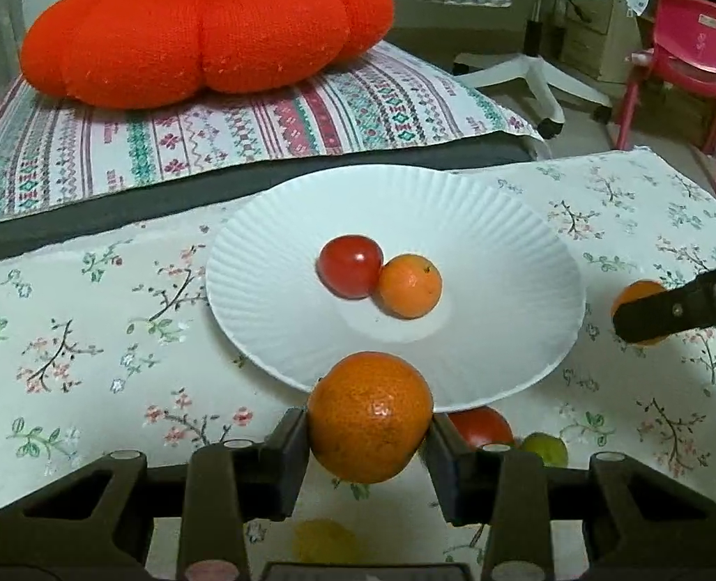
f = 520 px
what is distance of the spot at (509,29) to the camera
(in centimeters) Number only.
189.2
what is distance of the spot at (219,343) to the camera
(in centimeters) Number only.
28.6
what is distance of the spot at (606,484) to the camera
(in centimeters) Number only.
8.0
